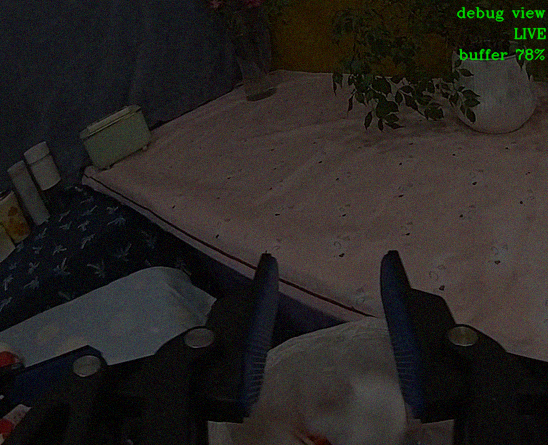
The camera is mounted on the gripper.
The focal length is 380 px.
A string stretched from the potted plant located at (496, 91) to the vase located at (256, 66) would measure 779 mm.
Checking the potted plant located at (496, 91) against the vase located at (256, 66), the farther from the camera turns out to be the vase.
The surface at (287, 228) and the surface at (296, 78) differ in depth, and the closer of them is the surface at (287, 228).
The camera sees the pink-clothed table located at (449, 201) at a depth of 454 mm.
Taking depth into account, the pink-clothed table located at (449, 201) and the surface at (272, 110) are 639 mm apart.
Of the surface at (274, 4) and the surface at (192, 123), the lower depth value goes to the surface at (274, 4).
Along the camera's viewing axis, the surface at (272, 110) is 983 mm out.
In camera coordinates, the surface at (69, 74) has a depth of 946 mm.
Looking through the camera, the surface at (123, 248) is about 878 mm away.
